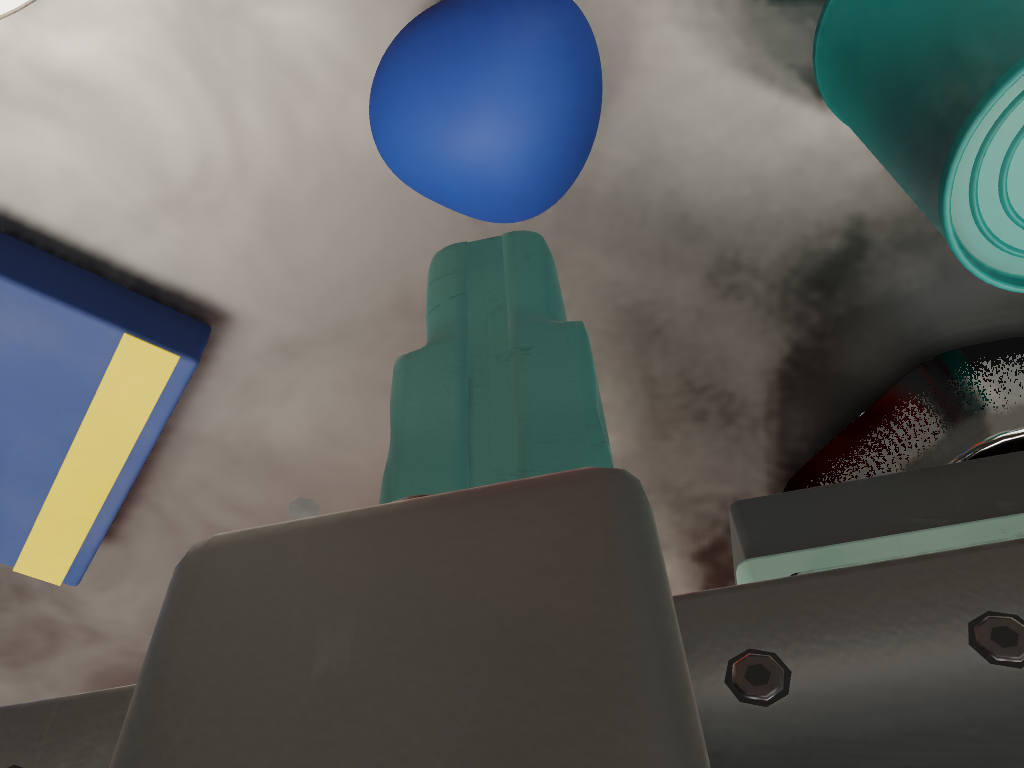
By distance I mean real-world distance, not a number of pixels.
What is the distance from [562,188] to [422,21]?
0.053 metres

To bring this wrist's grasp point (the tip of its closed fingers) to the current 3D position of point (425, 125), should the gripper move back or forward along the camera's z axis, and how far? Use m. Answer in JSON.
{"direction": "forward", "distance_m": 0.054}

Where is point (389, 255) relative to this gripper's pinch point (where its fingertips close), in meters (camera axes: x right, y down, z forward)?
(-0.038, -0.028, 0.133)

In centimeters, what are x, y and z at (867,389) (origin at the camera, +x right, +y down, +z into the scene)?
(13.3, 0.2, 33.3)

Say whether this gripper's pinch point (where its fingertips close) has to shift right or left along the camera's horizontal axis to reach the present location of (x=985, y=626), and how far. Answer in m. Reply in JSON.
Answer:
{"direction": "right", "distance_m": 0.036}

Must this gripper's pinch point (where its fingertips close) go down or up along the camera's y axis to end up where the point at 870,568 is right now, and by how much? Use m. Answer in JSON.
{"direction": "down", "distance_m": 0.029}

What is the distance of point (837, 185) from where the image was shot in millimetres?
281

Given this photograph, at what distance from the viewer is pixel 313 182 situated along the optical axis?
0.897 feet

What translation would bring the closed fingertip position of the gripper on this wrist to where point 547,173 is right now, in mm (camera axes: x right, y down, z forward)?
(10, -37, 61)

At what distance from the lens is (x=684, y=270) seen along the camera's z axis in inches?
11.74

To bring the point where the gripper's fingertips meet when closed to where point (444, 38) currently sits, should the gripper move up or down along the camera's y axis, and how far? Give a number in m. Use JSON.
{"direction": "up", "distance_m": 0.067}

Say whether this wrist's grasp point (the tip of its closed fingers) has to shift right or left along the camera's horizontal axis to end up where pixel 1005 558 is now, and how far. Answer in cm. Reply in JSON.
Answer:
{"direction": "right", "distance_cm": 4.0}

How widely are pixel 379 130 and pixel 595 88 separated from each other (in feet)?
0.179

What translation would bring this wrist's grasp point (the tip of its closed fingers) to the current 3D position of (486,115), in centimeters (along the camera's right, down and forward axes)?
(-0.4, -4.8, 4.8)

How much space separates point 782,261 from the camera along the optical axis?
0.298 metres

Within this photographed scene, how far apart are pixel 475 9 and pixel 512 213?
4.9cm

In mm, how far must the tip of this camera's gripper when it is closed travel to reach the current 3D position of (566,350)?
41

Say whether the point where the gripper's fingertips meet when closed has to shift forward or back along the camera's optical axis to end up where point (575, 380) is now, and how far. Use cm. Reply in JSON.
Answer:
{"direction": "back", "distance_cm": 4.4}

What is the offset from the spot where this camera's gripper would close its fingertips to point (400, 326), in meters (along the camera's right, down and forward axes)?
(-0.037, -0.006, 0.150)

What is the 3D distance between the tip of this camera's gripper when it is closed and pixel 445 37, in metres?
0.087
